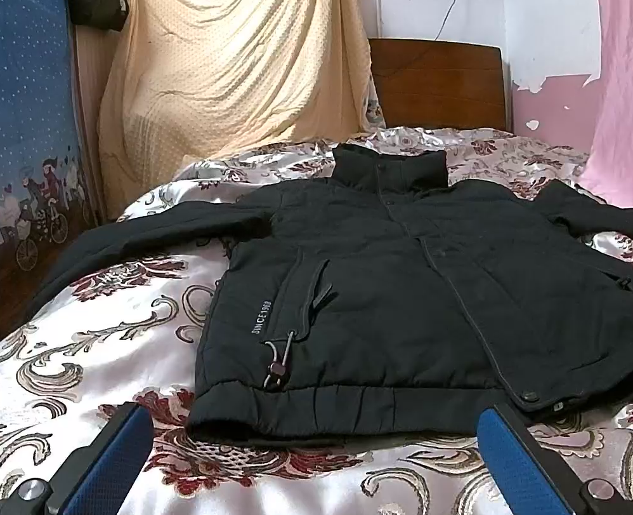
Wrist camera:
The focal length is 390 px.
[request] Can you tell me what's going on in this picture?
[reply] A black jacket is spread out on a bed with a patterned cover, with two blue-padded gripper fingers in the foreground.
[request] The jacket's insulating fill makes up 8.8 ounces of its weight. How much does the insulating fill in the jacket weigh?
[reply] The jacket's insulating fill weighs 8.8 ounces.
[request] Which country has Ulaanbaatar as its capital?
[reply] Mongolia
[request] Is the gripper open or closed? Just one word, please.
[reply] Open
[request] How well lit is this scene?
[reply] The scene is evenly and adequately lit, so the main items are easy to make out.
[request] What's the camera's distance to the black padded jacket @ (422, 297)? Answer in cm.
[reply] The black padded jacket @ (422, 297) sits 34.8 cm from the camera.
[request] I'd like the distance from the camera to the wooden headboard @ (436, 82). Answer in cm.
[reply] The wooden headboard @ (436, 82) sits 180.6 cm from the camera.
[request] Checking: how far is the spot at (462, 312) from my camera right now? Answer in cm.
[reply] The range from the camera to the spot at (462, 312) is 33.6 cm.
